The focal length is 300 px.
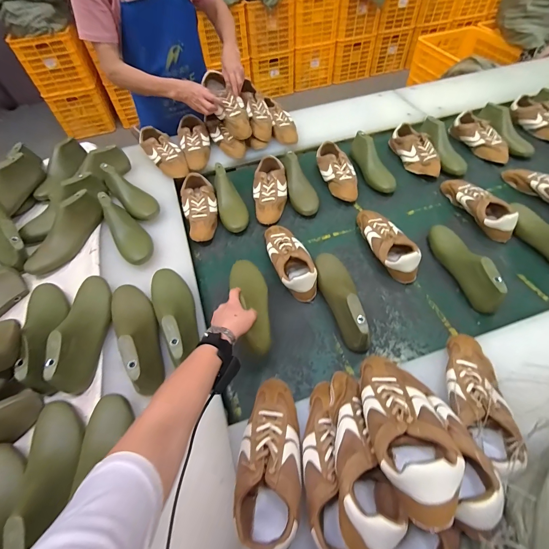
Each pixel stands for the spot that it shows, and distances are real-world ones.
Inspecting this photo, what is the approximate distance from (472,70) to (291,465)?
6.291 feet

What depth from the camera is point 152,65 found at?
1.046 meters

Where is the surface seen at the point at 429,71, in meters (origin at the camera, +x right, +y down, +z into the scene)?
(0.906, -1.189, 1.761)

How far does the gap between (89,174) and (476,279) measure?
1128 millimetres

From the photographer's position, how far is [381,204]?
0.985 meters

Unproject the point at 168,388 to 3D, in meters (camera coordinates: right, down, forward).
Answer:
(-0.141, 0.152, 0.402)

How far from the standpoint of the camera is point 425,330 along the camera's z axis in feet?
2.362

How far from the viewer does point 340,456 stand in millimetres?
454

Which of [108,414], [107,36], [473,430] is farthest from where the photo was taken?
[107,36]

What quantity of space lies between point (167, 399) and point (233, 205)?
672 millimetres

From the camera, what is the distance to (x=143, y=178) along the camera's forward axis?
3.423 feet

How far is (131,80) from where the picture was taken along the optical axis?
0.989 meters

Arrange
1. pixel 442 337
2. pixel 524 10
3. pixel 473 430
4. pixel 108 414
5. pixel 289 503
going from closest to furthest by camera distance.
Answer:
pixel 289 503
pixel 473 430
pixel 108 414
pixel 442 337
pixel 524 10

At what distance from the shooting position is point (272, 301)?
0.777 metres

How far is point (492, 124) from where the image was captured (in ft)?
3.727

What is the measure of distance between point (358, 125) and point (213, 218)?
73.6cm

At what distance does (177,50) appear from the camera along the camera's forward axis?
1.051 metres

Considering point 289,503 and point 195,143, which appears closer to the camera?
point 289,503

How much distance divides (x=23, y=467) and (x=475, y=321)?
0.971 meters

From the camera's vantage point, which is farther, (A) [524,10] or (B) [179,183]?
(A) [524,10]

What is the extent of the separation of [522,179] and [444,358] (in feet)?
2.448

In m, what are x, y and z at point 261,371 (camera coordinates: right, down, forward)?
(-0.029, 0.220, 0.680)

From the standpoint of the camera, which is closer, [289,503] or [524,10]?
[289,503]
